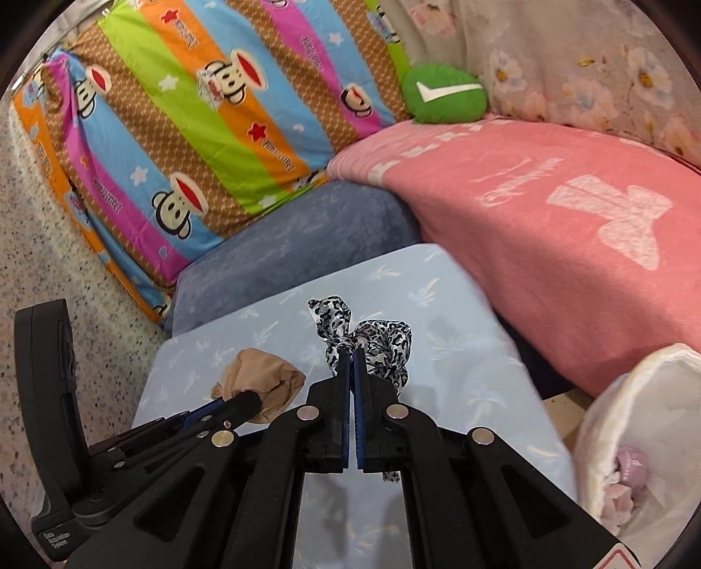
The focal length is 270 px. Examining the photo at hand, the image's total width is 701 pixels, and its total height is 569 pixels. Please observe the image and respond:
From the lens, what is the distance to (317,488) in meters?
0.22

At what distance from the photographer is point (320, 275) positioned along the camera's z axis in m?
0.66

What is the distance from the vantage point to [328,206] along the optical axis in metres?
0.76

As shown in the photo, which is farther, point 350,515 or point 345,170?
point 345,170

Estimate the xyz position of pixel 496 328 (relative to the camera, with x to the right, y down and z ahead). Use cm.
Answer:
(16.5, 3.8, 27.8)

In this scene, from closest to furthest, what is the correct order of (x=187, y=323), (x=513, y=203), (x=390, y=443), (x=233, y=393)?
1. (x=390, y=443)
2. (x=233, y=393)
3. (x=513, y=203)
4. (x=187, y=323)

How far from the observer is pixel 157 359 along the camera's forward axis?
50.9 cm

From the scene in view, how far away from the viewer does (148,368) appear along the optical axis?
70.6cm

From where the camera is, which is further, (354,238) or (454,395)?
(354,238)

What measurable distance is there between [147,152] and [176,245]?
0.34 m

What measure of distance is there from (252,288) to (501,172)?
0.60 meters

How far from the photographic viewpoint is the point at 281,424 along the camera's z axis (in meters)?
0.07

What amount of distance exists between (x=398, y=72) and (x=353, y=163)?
0.53 m

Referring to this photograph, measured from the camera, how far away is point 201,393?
369 millimetres

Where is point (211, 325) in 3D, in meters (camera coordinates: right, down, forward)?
(-0.289, 0.064, 0.506)

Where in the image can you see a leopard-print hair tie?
(373, 342)

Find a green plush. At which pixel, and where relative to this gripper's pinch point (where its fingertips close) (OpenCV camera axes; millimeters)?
(443, 92), offset (355, -832, 673)

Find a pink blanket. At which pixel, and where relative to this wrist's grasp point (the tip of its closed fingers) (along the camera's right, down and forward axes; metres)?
[548,219], offset (0.278, -0.144, 0.173)

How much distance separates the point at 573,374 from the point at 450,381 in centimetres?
26.6

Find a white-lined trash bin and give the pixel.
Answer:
(635, 438)

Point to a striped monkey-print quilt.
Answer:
(197, 109)

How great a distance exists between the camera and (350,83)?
0.78 m
